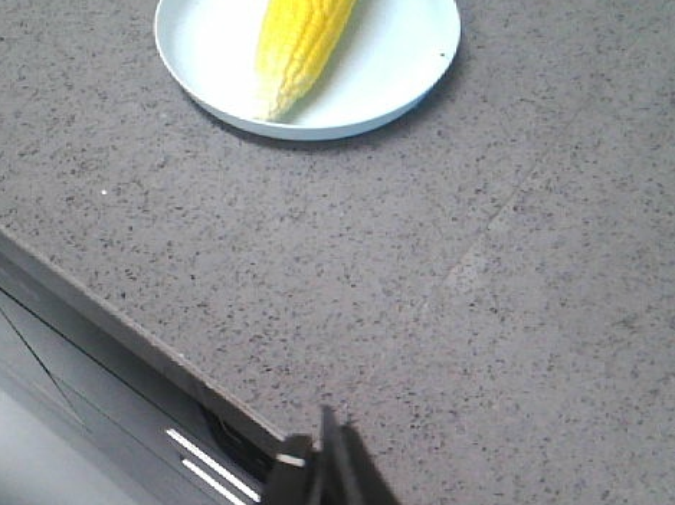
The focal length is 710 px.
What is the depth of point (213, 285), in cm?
35.5
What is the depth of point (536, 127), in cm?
41.4
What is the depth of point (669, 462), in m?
0.31
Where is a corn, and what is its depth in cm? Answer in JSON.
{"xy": [305, 23], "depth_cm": 39.5}
